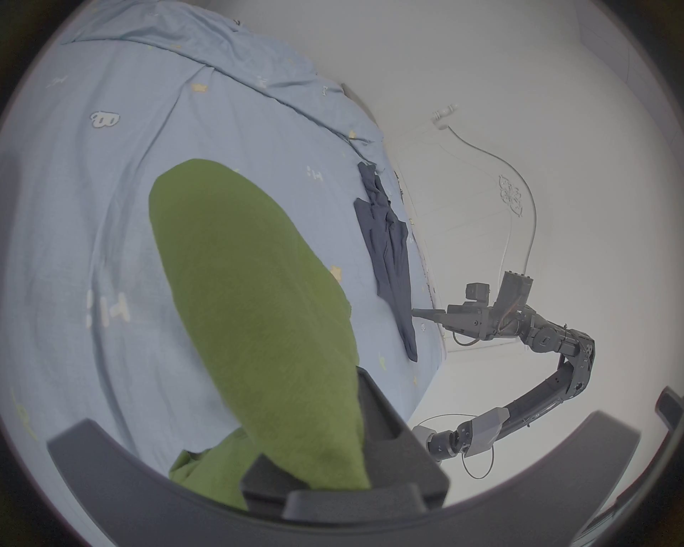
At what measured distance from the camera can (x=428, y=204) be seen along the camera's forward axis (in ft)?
3.049

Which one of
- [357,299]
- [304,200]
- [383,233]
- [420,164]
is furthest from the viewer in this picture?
[420,164]

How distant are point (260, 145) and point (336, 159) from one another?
0.279 metres

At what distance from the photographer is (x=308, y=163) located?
0.385 m

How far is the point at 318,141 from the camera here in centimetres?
44.9

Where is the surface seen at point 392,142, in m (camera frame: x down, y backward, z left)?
(-0.910, -1.087, -0.354)

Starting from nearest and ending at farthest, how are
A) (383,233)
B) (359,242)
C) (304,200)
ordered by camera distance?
(304,200) → (359,242) → (383,233)

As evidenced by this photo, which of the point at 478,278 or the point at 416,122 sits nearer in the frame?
the point at 478,278

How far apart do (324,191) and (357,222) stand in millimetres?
126

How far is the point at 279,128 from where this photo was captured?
0.337m

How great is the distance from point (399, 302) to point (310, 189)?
0.382 m

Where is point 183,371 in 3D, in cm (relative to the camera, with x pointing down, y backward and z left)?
(9.7, -13.2, 15.5)

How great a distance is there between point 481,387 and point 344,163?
1182 mm

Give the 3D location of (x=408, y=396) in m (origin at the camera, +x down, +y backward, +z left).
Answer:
(0.357, -0.458, -0.195)

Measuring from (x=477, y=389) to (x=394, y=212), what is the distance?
0.986 meters

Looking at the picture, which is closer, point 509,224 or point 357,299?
point 357,299

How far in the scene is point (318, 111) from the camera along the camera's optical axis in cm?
44.6

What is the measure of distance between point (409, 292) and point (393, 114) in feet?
4.414

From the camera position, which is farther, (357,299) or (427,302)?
(427,302)

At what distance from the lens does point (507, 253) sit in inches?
26.25

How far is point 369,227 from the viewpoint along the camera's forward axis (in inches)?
20.25

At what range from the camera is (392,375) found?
1.385 feet

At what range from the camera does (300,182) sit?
1.140 ft
